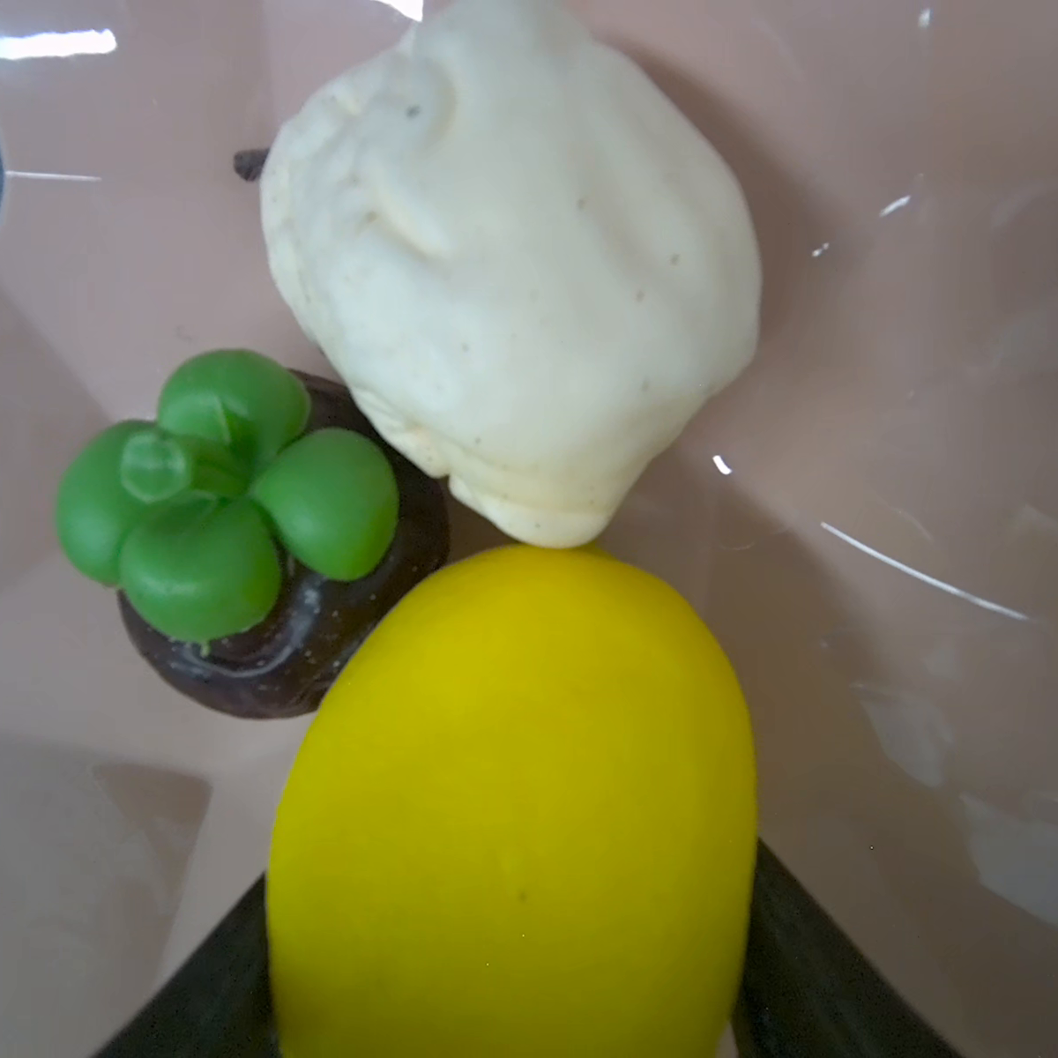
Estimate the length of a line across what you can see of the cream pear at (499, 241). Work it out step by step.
Physical size ≈ 6.4 cm
Opposite edges: (337, 78), (685, 427)
Size in pixels = √((685 - 337)² + (427 - 78)²) = 493 px
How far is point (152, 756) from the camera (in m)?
0.130
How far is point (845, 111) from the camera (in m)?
0.091
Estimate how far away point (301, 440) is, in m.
0.091
